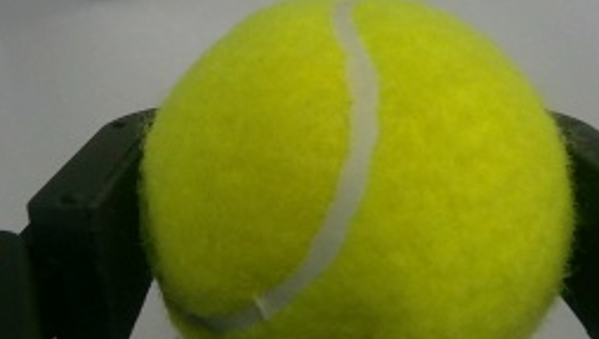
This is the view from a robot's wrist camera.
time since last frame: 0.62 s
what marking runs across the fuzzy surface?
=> a curved whitish seam line
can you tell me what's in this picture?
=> a close-up of a bright yellow tennis ball between two dark gripper fingers, against a plain grey background.
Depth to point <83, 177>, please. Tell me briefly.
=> Measured from the camera, point <83, 177> is 7.9 centimeters away.
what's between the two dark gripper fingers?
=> a yellow tennis ball
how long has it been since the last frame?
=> it's been 0.62 s since the last frame.
